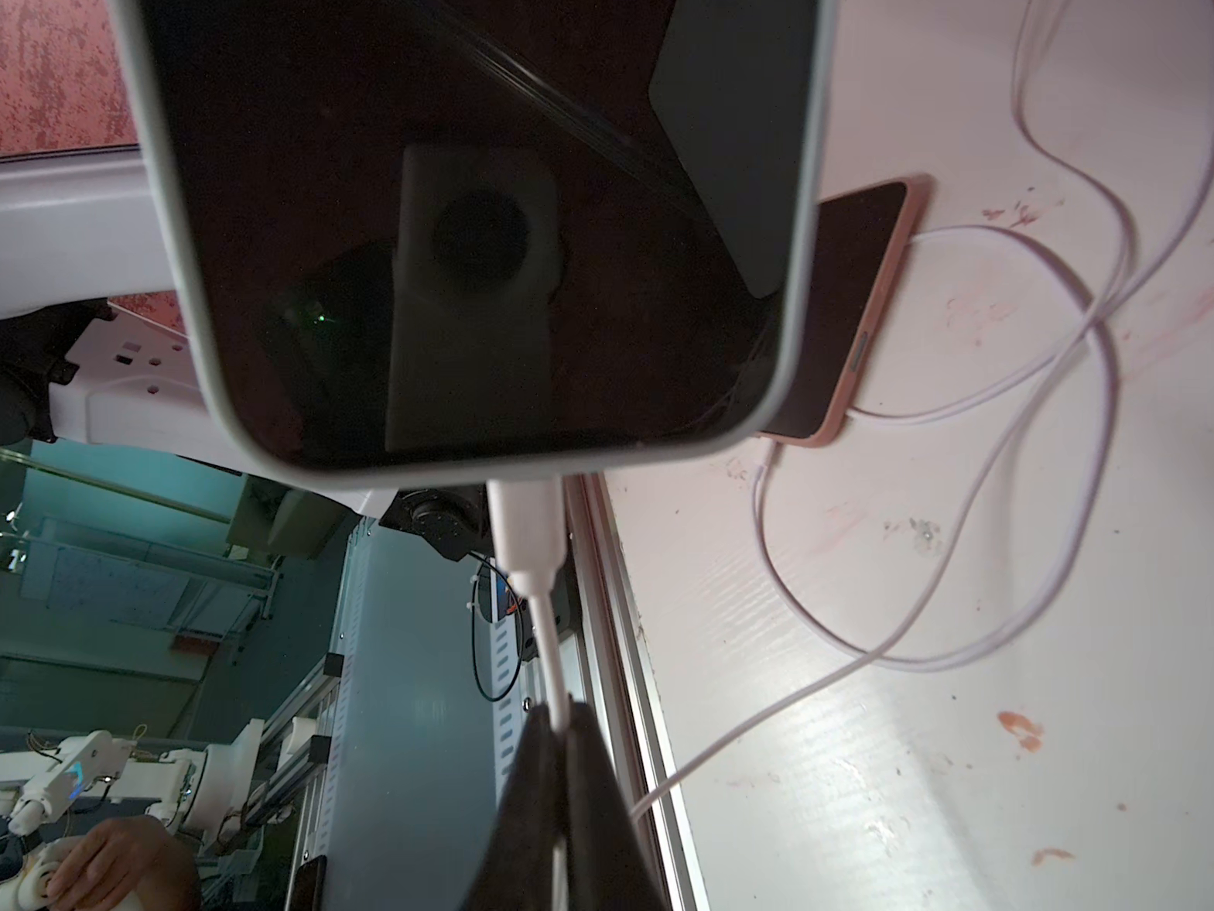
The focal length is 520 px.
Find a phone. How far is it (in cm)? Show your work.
Position in the image: (865, 222)
Opposite edges: (784, 442), (880, 183)
Span in pixels = sqrt((880 - 784)^2 + (442 - 183)^2) = 276 px
True span: about 15.0 cm
Distance = focal length * true span / span in pixels = 520 * 15.0 / 276 = 28.3 cm
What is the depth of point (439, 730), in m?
0.50
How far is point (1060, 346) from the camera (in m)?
0.21
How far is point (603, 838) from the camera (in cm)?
6.6
